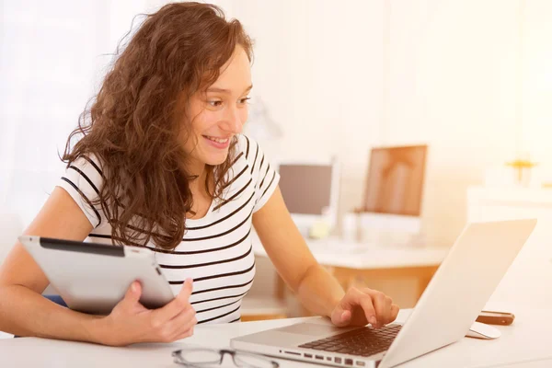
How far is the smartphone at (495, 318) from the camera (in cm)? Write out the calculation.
Opposite edges: (477, 316), (514, 319)
Physical size across the line of sight: about 7.4 cm
Size in pixels = sqrt((514 - 477)^2 + (319 - 316)^2) = 37 px
Focal length: about 690 px
Depth = focal length * physical size / size in pixels = 690 * 7.4 / 37 = 138.0 cm
